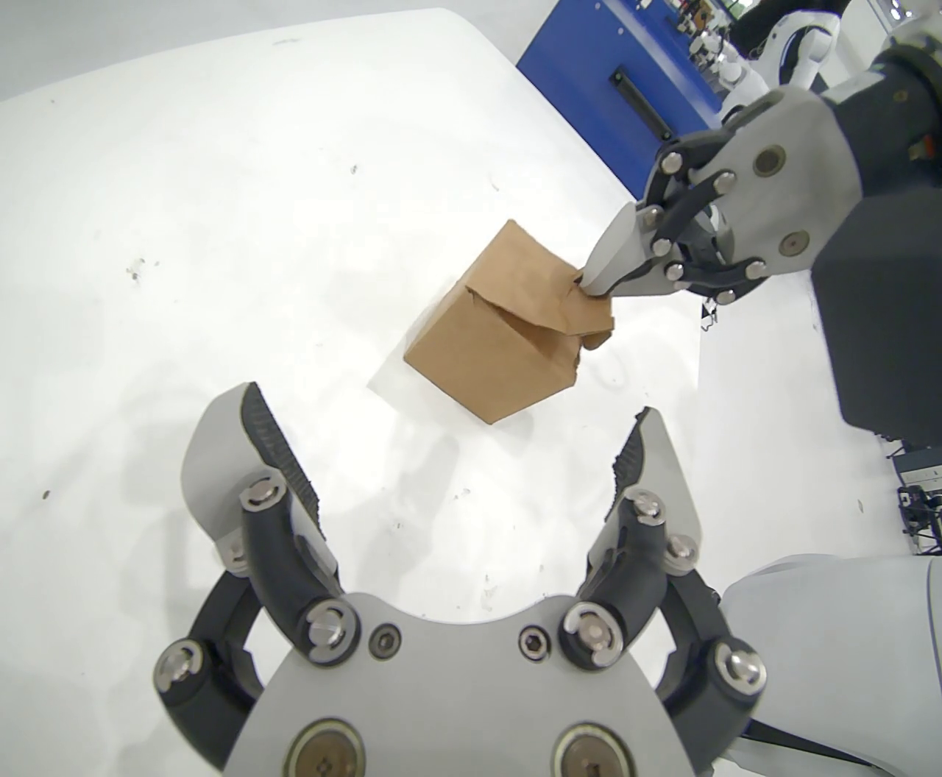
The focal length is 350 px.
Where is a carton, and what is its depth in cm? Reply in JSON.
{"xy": [500, 346], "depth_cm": 19.5}
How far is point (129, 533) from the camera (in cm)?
14.0
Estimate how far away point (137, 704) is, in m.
0.122
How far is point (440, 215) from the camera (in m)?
0.311
